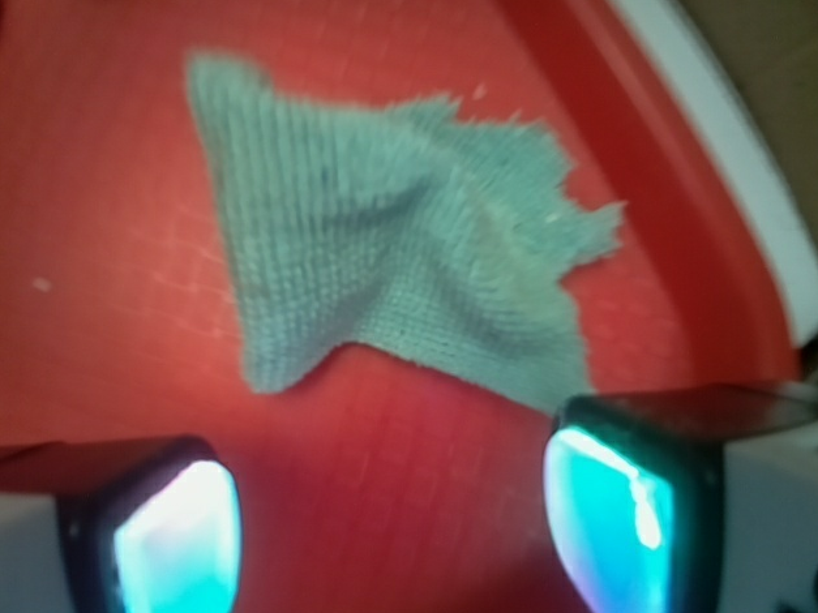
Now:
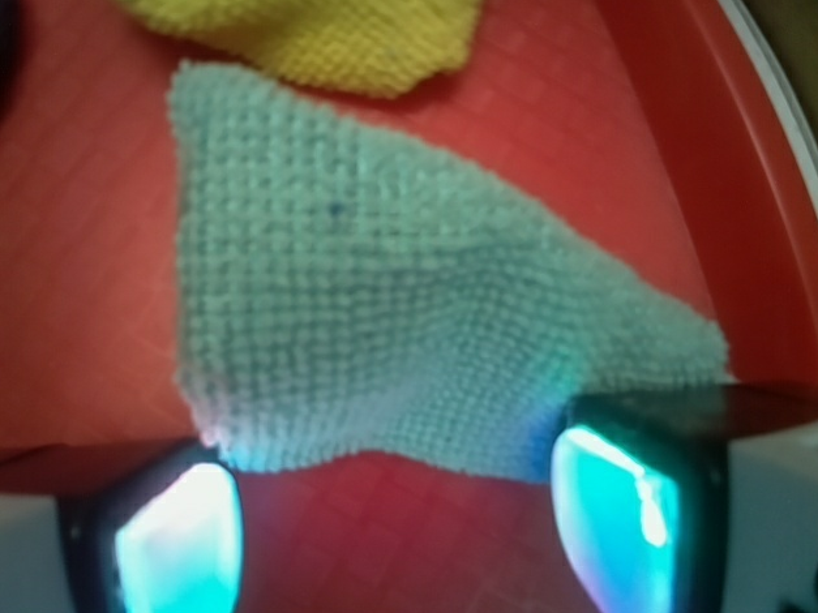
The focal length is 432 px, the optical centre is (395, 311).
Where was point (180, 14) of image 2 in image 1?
out of view
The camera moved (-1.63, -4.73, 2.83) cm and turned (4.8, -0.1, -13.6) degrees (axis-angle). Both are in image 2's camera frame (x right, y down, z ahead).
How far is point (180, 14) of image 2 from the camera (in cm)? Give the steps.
Match in image 1: out of view, so can't triangulate
Depth ≈ 6.4 cm
